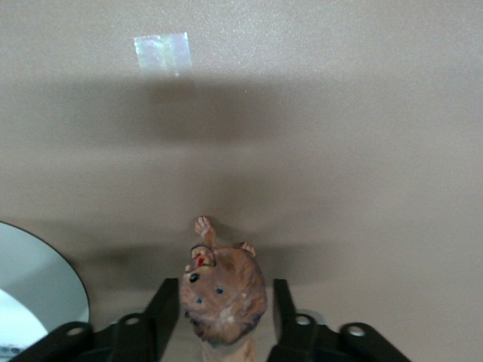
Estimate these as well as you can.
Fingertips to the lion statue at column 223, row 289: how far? 7.0 cm.
